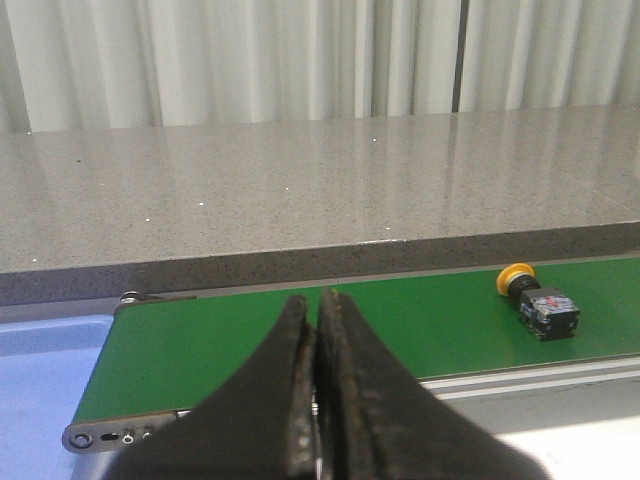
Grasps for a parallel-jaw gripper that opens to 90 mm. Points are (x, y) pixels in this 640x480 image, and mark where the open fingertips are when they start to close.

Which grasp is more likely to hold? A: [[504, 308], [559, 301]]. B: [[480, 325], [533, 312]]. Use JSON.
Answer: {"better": "A", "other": "finger_hits_object"}

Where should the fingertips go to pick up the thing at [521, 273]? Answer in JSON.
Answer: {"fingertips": [[495, 309], [599, 334]]}

